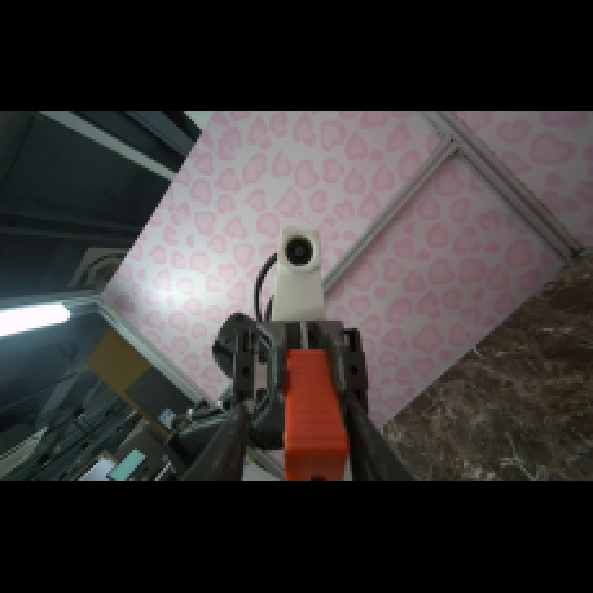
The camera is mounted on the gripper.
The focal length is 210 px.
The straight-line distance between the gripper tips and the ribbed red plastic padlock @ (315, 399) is 0.9 inches.
